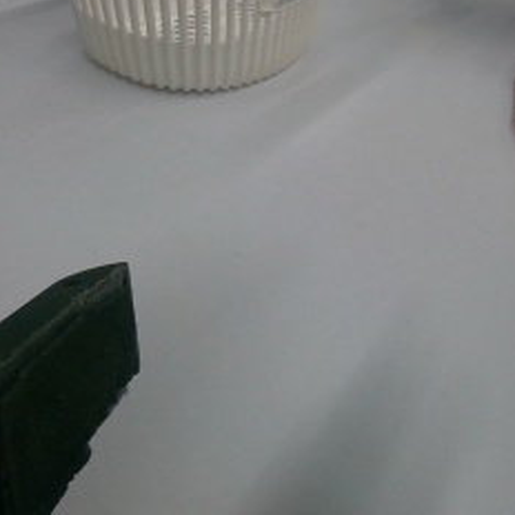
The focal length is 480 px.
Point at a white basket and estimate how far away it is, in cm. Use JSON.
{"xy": [194, 36], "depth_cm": 24.3}
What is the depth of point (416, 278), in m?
0.213
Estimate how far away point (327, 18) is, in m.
0.364
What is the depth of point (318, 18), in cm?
36.1
